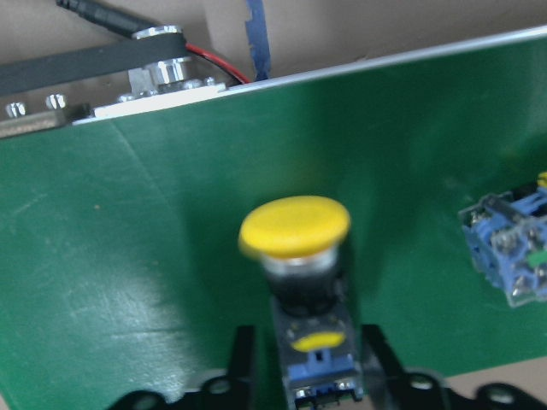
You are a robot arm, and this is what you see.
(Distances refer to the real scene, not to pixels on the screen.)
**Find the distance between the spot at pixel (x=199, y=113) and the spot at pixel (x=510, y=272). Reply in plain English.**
12.9 cm or so.

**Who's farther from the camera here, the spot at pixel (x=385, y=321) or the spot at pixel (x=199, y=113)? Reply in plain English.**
The spot at pixel (x=385, y=321) is further.

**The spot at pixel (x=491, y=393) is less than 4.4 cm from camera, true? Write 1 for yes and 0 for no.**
0

